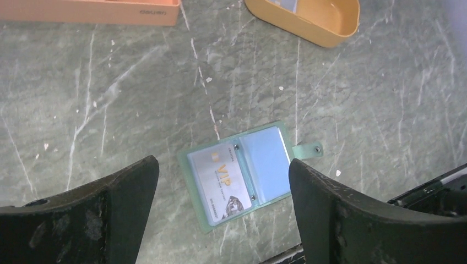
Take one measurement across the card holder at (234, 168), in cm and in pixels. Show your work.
Physical size: about 10.2 cm
Edge pixels: (243, 132), (267, 204)
Apparent size = sqrt((267 - 243)^2 + (204 - 132)^2) = 76 px
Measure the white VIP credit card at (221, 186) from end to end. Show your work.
Physical size: about 8.9 cm
Edge pixels: (209, 147), (231, 215)
Apparent size = sqrt((231 - 209)^2 + (215 - 147)^2) = 71 px
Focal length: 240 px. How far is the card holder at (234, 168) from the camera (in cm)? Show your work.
Depth = focal length * physical size / apparent size = 240 * 10.2 / 76 = 32.2 cm
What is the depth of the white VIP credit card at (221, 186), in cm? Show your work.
Depth = focal length * physical size / apparent size = 240 * 8.9 / 71 = 30.1 cm
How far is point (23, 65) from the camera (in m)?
0.265
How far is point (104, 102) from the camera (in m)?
0.284
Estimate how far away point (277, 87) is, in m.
0.363
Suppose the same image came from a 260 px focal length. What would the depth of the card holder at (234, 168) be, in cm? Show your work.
Depth = focal length * physical size / apparent size = 260 * 10.2 / 76 = 34.9 cm
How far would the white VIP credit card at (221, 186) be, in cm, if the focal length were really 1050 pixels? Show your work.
Depth = focal length * physical size / apparent size = 1050 * 8.9 / 71 = 131.6 cm
